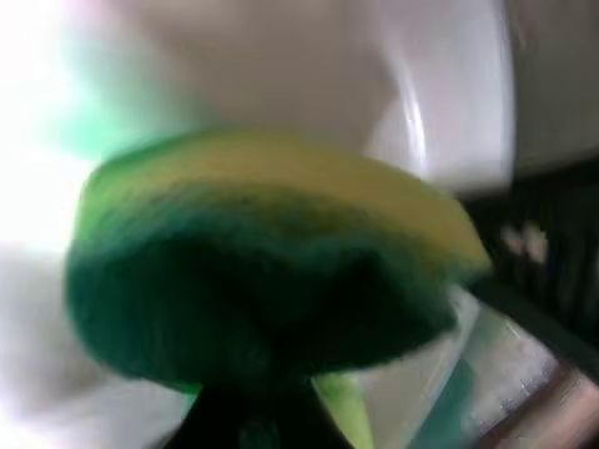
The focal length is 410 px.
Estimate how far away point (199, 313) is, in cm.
8.7
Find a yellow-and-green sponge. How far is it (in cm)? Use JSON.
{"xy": [261, 251], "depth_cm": 8.9}
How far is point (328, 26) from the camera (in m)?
0.085
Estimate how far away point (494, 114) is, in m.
0.123
